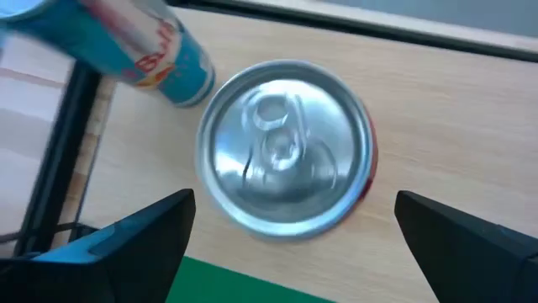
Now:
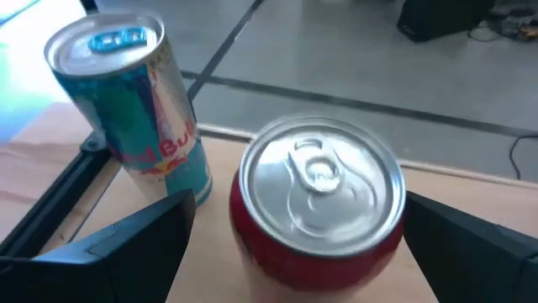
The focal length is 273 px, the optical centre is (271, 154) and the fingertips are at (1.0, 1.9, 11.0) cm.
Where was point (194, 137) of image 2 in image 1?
[177, 31]
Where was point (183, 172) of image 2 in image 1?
[175, 78]
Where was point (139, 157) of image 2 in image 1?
[121, 76]
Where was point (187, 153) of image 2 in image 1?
[173, 60]
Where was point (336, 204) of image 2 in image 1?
[296, 176]
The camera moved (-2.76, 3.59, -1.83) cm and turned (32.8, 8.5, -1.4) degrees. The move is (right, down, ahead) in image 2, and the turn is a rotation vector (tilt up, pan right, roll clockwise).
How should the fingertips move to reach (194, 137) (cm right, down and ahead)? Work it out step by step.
Match in image 1: (177, 31)
Lens distortion: small
With the camera's turn undone = (177, 31) rotated by (-32.8, -8.5, 1.4) degrees = (139, 190)
Parallax in x = 139 - 194 = -55 px
Pixels from centre = 139 - 271 = -132 px
Depth = (focal length * move right - pixels from centre * move ahead) / parallax = (273 * (-2.76) - (-132) * (-1.83)) / (-55) = (-753.48 - 241.56) / (-55) = -995.04 / (-55) = 18.1 cm
Right of the camera = (x - centre x) * depth / focal length = (194 - 271) * 18.1 / 273 = -5.1 cm
Down from the camera = (y - centre y) * depth / focal length = (137 - 154) * 18.1 / 273 = -1.1 cm
From the fingertips = (right, down, depth) - fingertips = (-5.1, -1.1, 18.1) - (1.0, 1.9, 11.0) = (-6.1, -3.0, 7.1) cm
Between the fingers? no
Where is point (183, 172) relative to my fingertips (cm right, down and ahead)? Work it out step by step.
Match in image 1: (175, 78)
Lens distortion: small
With the camera's turn undone = (175, 78) rotated by (-32.8, -8.5, 1.4) degrees = (125, 236)
Parallax in y = 236 - 172 = 64 px
Pixels from centre = 236 - 154 = 82 px
Depth = (focal length * move down - pixels from centre * move ahead) / parallax = (273 * 3.59 - 82 * (-1.83)) / 64 = (980.07 - (-150.06)) / 64 = 1130.13 / 64 = 17.7 cm
Right of the camera = (x - centre x) * depth / focal length = (183 - 271) * 17.7 / 273 = -5.7 cm
Down from the camera = (y - centre y) * depth / focal length = (172 - 154) * 17.7 / 273 = 1.2 cm
From the fingertips = (right, down, depth) - fingertips = (-5.7, 1.2, 17.7) - (1.0, 1.9, 11.0) = (-6.7, -0.7, 6.7) cm
Between the fingers? no
